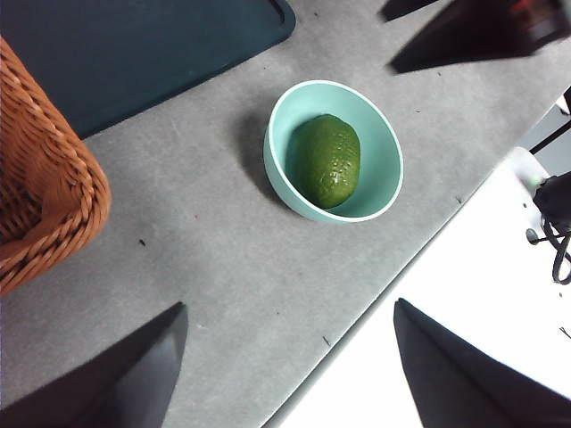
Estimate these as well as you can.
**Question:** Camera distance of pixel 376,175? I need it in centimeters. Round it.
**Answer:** 35cm.

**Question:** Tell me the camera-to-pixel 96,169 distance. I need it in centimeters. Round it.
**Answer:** 22cm.

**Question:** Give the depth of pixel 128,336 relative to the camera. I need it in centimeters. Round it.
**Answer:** 10cm.

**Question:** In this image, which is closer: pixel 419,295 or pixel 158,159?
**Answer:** Pixel 158,159.

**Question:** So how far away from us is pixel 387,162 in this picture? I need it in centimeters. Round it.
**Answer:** 35cm.

